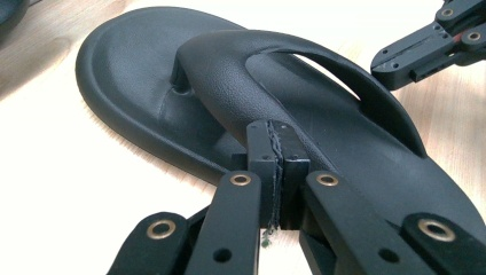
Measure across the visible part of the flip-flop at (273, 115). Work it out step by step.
Real size: about 22.9 cm
Endpoints: (77, 63), (426, 156)
Size in the image = sqrt((426 - 77)^2 + (156 - 63)^2) = 361 px
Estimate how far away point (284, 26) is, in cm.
22.3
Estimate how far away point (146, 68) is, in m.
0.147
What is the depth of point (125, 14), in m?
0.160
